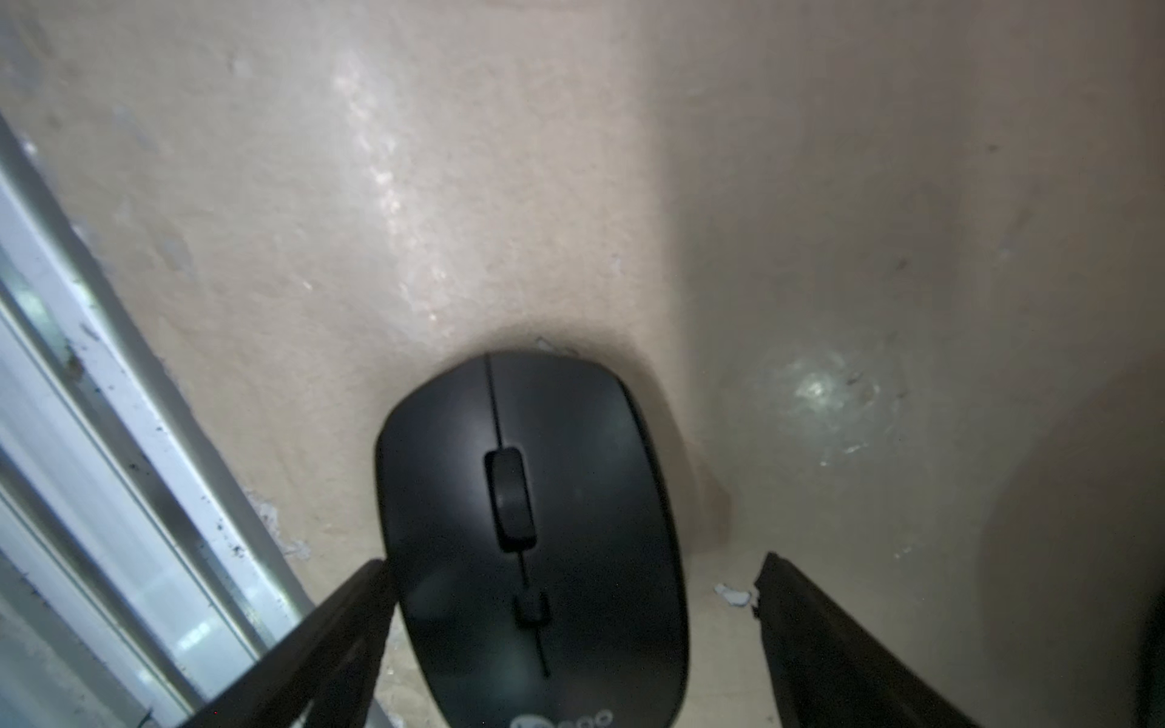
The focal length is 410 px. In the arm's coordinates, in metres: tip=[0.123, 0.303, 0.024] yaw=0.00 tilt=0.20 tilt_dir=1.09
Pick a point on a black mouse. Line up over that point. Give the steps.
Black mouse: pixel (528, 524)
Where the gripper would land: (577, 594)
Offset right in the picture ~ -0.011 m
Offset up in the picture ~ 0.027 m
Picture right, in the arm's axes = (cos(yaw), sin(yaw)) = (cos(0.00), sin(0.00)) = (1.000, 0.000)
Picture up, in the arm's axes = (-sin(yaw), cos(yaw)) = (0.000, 1.000)
Move = offset right * picture right + offset up * picture up = -0.011 * (1.000, 0.000) + 0.027 * (0.000, 1.000) = (-0.011, 0.027) m
New position = tip + move = (0.123, 0.303) + (-0.011, 0.027) = (0.112, 0.330) m
Length of the move = sqrt((-0.011)**2 + 0.027**2) = 0.029 m
Lined up to begin with (within 0.02 m)? 0.029 >= 0.02, so no
